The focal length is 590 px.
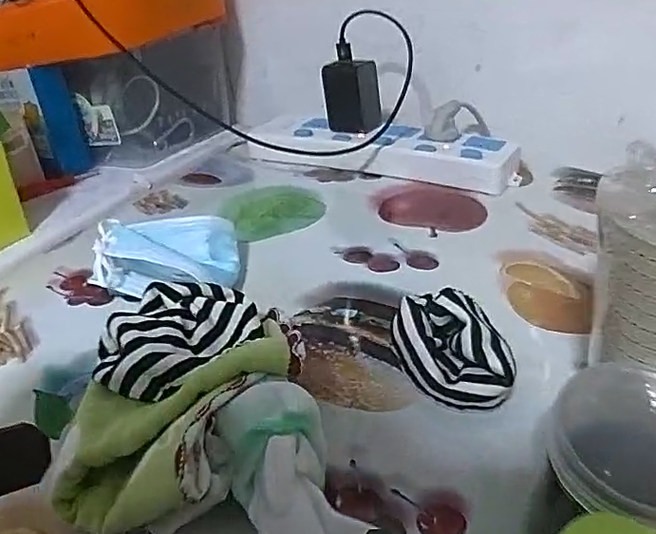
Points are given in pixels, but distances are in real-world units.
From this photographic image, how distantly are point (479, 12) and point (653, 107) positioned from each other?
7.22 inches

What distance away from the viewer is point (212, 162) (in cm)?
58.6

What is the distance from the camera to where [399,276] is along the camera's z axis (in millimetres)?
360

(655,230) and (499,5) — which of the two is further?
(499,5)

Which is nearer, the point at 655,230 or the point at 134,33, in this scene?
the point at 655,230

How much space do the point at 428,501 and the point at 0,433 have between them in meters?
0.157

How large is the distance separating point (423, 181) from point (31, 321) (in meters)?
0.330

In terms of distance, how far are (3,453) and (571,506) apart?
169 millimetres

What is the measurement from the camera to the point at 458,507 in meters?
0.208

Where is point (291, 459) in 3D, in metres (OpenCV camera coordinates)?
(-0.011, 0.062, 0.181)

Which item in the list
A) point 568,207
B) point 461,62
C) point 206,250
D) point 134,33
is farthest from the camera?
point 461,62

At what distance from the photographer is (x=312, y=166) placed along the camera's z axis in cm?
54.8

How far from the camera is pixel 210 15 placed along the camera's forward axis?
594 mm

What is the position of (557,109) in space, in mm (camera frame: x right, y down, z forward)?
(222, -160, 524)

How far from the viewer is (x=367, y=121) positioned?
0.539 metres

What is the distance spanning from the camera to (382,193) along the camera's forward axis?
0.481 m

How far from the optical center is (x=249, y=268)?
38.0 cm

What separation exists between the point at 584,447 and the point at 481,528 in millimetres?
62

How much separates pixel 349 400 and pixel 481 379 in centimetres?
6.2

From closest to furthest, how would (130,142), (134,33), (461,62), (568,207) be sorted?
(568,207)
(134,33)
(461,62)
(130,142)

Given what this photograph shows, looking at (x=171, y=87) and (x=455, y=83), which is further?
(x=171, y=87)

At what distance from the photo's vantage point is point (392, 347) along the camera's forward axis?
0.297m

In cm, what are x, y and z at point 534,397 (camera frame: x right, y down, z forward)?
(9.8, 5.7, 25.9)
